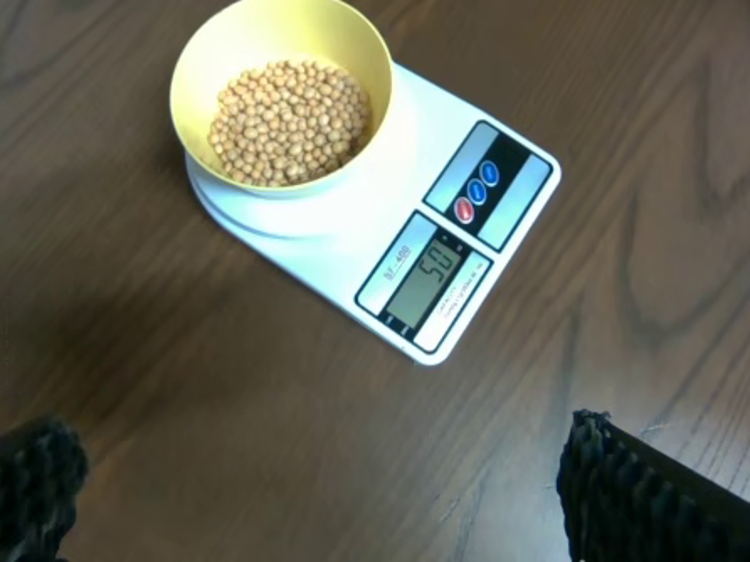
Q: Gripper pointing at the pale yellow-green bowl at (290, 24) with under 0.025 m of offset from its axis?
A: No
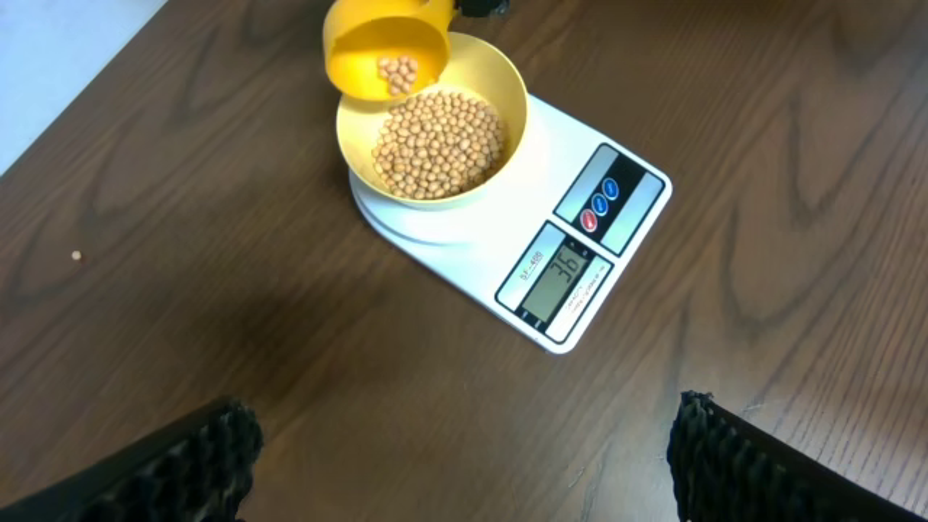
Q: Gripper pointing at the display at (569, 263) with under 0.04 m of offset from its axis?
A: No
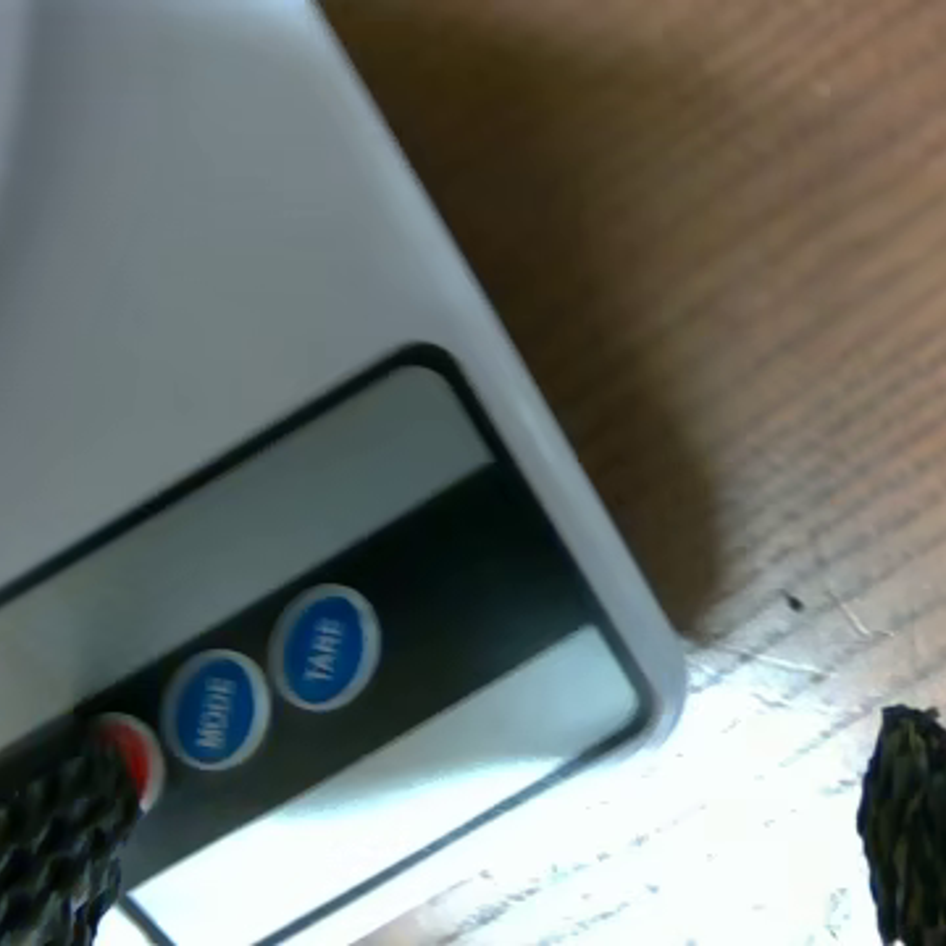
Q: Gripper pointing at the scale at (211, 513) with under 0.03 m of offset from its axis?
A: No
